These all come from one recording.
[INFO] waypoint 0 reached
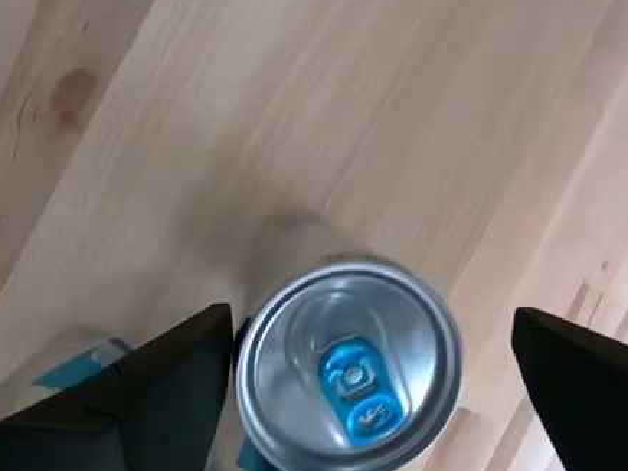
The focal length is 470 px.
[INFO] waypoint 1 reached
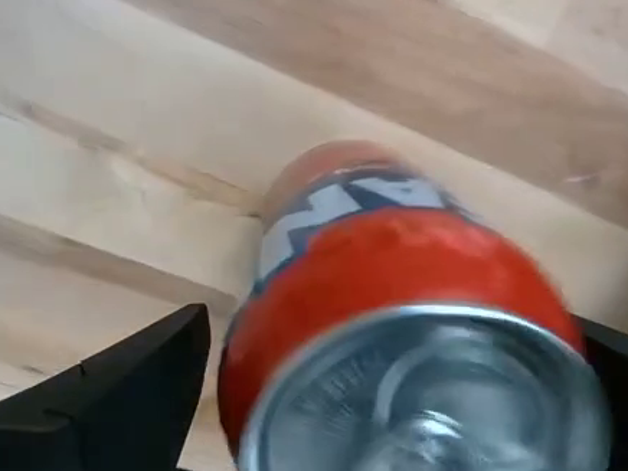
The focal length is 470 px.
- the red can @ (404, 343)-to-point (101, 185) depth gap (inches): 4.4
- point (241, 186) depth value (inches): 6.9
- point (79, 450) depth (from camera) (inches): 2.4
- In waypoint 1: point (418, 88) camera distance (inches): 6.5
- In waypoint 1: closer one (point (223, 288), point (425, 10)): point (425, 10)
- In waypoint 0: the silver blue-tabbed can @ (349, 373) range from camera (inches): 4.3
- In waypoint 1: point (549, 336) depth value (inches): 2.5
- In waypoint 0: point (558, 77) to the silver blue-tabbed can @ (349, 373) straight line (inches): 8.6
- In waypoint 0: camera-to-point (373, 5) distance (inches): 9.0
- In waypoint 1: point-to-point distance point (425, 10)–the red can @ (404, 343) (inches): 5.3
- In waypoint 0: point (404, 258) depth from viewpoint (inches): 9.6
